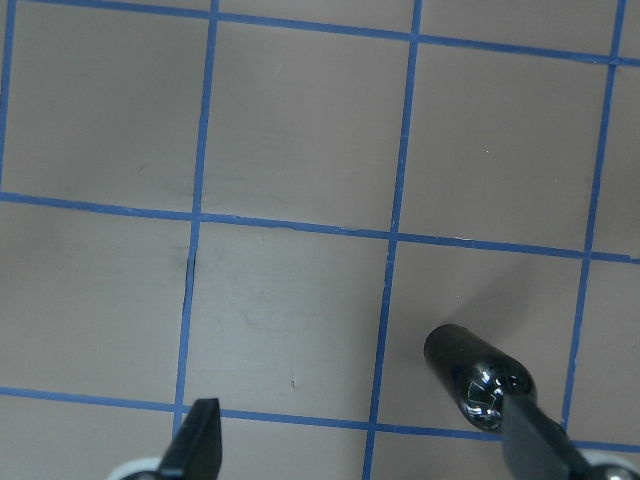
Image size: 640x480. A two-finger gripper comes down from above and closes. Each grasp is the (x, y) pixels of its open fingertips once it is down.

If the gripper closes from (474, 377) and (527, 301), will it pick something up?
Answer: No

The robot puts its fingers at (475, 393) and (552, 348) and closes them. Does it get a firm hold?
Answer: No

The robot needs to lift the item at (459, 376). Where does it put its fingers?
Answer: [[464, 427], [511, 347]]

